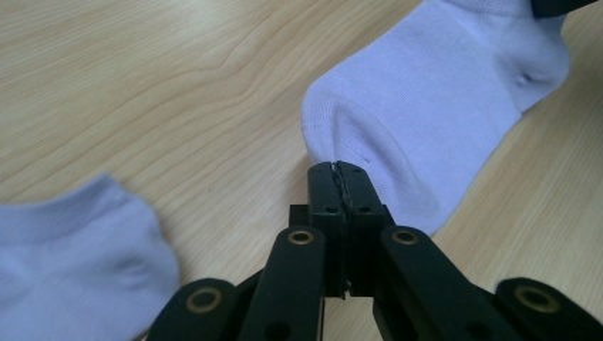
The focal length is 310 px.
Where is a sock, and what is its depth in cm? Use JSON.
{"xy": [413, 110], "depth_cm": 13.6}
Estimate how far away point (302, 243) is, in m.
0.069
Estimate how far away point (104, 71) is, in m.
0.178
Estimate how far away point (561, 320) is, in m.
0.050
